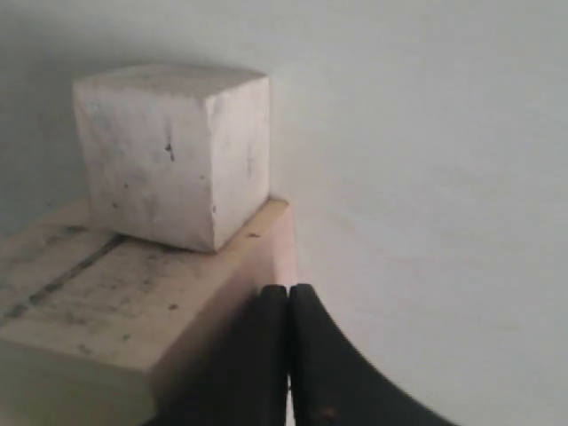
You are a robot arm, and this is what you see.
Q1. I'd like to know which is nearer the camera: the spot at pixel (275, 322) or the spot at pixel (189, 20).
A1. the spot at pixel (275, 322)

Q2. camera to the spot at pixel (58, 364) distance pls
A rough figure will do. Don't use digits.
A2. eight centimetres

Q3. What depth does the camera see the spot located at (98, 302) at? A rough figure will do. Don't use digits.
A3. nine centimetres

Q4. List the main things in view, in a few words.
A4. pale block, tan block beneath it, dark gripper, plain pale background

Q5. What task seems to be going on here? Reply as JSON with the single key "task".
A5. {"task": "stacking or unstacking blocks"}

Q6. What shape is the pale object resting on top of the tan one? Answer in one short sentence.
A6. It is shaped like a cube.

